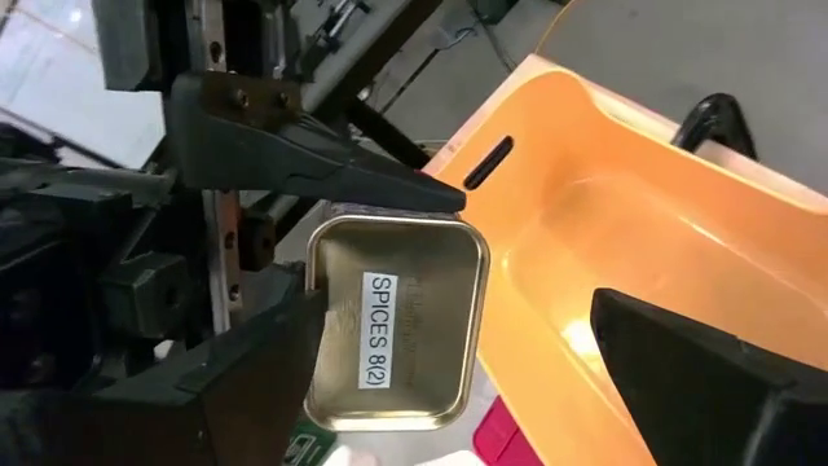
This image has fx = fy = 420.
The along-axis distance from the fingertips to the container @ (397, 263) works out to 6 millimetres.
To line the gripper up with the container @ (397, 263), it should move 17 millimetres to the left and 9 millimetres up.
